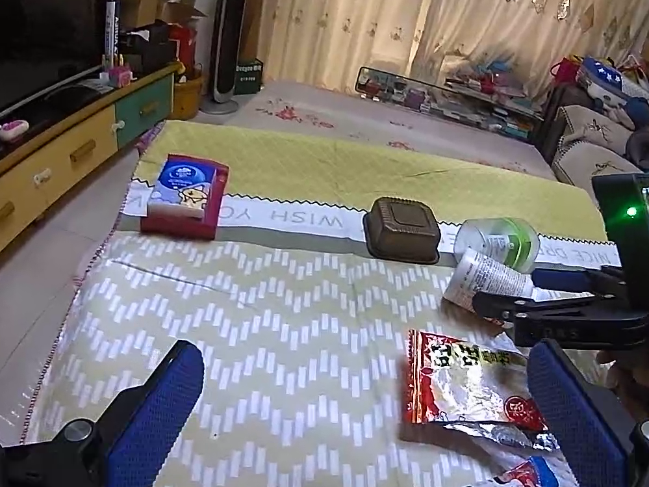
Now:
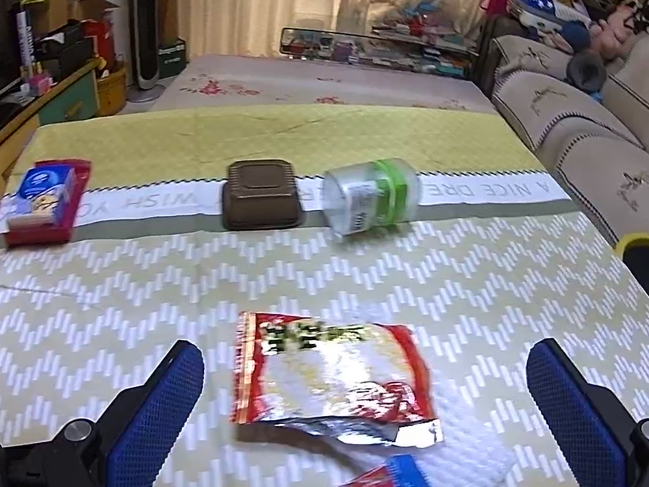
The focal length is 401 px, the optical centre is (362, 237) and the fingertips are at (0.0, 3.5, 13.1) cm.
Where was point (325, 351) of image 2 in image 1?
[482, 369]
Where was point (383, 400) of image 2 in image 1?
[526, 411]
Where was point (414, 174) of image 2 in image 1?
[535, 234]
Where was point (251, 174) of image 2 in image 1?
[399, 211]
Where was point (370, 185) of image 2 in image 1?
[505, 238]
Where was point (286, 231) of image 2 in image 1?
[424, 266]
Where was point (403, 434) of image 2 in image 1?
[538, 440]
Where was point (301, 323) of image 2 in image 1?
[462, 345]
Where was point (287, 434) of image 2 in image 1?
[444, 436]
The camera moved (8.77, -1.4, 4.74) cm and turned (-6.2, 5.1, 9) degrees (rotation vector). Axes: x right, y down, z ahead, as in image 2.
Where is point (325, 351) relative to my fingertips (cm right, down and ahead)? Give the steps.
Same point in image 1: (482, 369)
Lens distortion: too large to triangulate
Estimated depth ~ 21.1 cm
Right of the camera ~ -2.0 cm
Down from the camera ~ 6.2 cm
Offset = (right, down, depth) - fingertips = (-2.0, 6.2, 21.1) - (0.0, 3.5, 13.1) = (-2.0, 2.7, 8.0) cm
Would closing now pinch that exact spot? no
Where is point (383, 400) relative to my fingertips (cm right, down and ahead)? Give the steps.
Same point in image 1: (526, 411)
Lens distortion: too large to triangulate
Estimated depth ~ 19.4 cm
Right of the camera ~ 1.1 cm
Down from the camera ~ 8.4 cm
Offset = (right, down, depth) - fingertips = (1.1, 8.4, 19.4) - (0.0, 3.5, 13.1) = (1.1, 4.9, 6.3) cm
Would closing now pinch that exact spot? no
